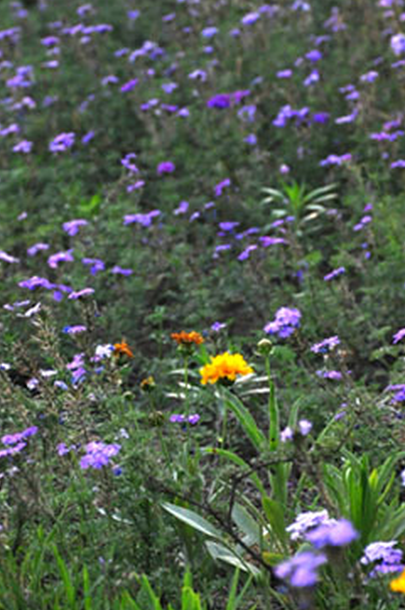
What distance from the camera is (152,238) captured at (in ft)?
16.7

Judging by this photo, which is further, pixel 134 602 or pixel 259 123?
pixel 259 123

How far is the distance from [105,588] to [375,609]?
1.85 feet

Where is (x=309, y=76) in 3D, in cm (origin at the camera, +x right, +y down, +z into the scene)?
(48, -102, 592)

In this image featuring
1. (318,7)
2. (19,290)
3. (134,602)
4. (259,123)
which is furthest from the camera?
(318,7)

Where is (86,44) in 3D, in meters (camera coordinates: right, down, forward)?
(-0.59, -1.31, 6.67)

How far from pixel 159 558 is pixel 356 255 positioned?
7.48 feet

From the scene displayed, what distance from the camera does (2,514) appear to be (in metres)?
2.88

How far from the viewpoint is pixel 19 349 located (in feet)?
10.8

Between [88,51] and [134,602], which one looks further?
[88,51]

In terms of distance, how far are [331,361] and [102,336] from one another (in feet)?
2.90

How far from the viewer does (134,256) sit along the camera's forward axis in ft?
15.4

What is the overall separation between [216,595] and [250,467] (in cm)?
40

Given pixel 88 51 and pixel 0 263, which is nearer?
pixel 0 263

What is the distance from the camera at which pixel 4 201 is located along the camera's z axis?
5524mm

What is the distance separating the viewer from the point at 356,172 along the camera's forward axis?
5128mm

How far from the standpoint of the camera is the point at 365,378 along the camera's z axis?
13.3 ft

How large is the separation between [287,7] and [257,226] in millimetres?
2213

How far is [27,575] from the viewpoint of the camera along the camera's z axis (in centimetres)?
274

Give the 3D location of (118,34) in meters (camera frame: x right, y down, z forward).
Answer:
(-0.45, -1.46, 7.15)

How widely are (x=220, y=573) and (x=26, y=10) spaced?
5.06m

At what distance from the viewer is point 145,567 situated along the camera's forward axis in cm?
293

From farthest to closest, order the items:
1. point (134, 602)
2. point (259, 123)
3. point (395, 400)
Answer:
point (259, 123), point (395, 400), point (134, 602)
